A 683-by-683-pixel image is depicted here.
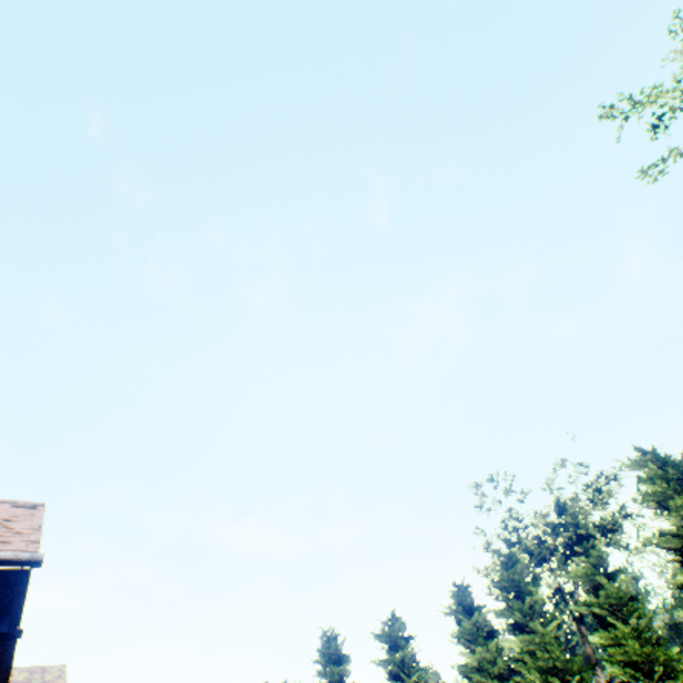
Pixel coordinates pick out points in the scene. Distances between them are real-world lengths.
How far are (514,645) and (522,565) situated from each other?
462cm

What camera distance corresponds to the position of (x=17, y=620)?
7.54 m

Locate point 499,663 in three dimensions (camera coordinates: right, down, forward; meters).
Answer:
(9.70, 20.23, 29.21)

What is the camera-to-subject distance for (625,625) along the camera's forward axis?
77.8 ft

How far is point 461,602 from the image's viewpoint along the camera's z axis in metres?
32.6

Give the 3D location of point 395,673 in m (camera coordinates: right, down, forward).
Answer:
(3.84, 24.53, 33.78)

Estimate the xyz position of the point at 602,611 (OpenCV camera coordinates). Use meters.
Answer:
(13.35, 14.18, 25.08)

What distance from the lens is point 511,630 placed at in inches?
1106

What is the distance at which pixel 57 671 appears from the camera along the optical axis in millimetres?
28148

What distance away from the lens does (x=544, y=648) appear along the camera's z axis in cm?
2667

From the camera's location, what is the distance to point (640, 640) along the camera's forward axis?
2337cm

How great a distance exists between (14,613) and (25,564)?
278 cm

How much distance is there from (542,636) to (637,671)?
466 centimetres

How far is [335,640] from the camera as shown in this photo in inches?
1639

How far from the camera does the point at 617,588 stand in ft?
82.3
